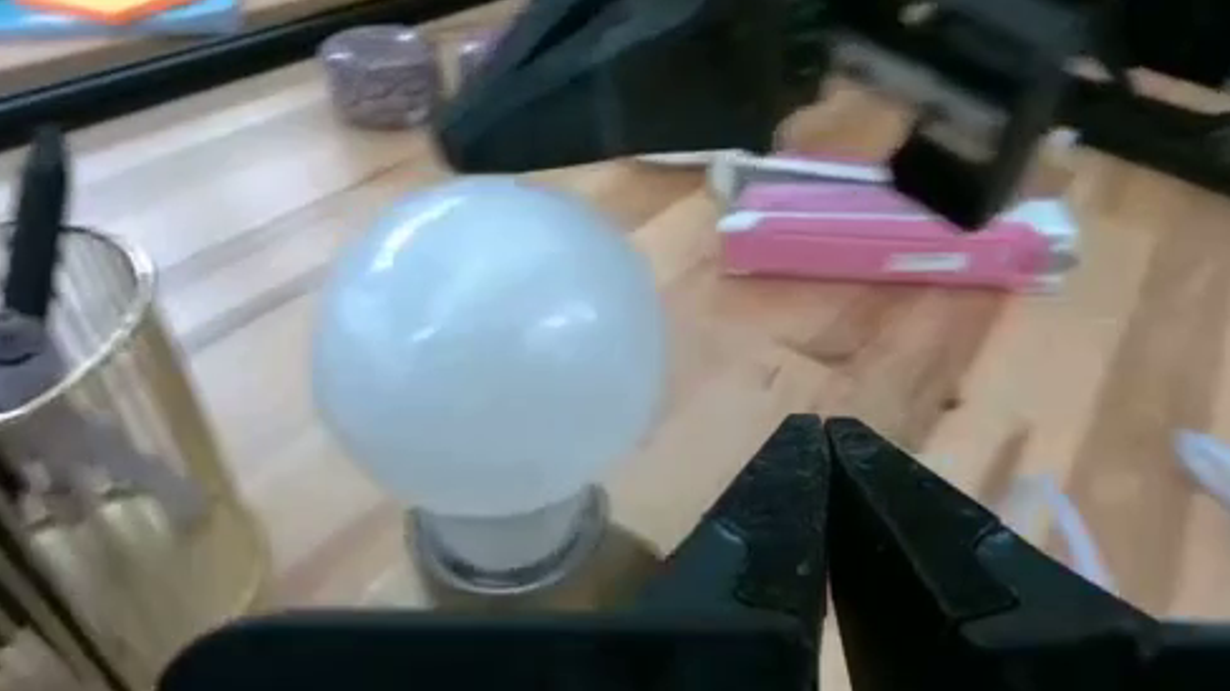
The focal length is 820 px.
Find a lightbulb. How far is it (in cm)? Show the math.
Position in the image: (490, 344)
Edge pixels: (376, 480), (615, 227)
Apparent size = √((615 - 376)² + (480 - 227)²) = 348 px
Actual size ≈ 5.6 cm
Distance = focal length × actual size / apparent size = 820 × 5.6 / 348 = 13.2 cm
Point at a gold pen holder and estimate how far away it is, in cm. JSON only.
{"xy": [86, 533], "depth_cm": 17.4}
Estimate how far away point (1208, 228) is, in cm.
46.8
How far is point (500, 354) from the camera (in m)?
0.121
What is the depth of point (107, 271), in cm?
19.1
